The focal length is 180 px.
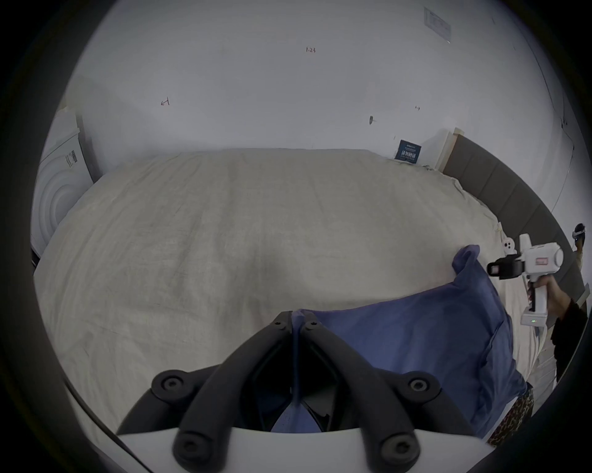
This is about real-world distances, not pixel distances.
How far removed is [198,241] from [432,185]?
0.881 metres

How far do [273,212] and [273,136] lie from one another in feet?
1.772

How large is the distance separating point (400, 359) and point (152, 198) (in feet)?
2.085

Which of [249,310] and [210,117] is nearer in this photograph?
[249,310]

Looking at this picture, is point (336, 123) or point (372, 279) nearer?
point (372, 279)

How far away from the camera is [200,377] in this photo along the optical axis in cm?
4.9

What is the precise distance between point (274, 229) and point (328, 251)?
109mm

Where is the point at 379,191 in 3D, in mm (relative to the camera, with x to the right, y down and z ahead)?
(256, -141, 492)

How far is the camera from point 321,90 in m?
0.579

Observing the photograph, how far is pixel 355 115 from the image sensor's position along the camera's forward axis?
2.204 feet

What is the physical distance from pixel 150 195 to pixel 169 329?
1.327 feet

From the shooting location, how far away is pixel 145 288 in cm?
20.8

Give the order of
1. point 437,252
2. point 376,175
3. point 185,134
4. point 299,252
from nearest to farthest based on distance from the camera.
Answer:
point 299,252, point 437,252, point 376,175, point 185,134

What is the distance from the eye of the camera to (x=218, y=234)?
0.305 meters

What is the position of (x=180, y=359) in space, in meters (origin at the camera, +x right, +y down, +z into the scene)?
(-0.150, 0.158, 0.155)

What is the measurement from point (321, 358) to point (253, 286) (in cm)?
19.5

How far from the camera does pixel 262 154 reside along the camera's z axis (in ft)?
2.023

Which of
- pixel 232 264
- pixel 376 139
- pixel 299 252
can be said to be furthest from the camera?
pixel 376 139

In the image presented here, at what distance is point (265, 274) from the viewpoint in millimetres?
261

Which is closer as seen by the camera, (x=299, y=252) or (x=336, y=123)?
(x=299, y=252)

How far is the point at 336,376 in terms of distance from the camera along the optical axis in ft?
0.175

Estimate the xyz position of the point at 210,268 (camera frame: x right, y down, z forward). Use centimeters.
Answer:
(-13.8, 5.0, 25.5)

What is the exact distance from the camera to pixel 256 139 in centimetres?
71.2
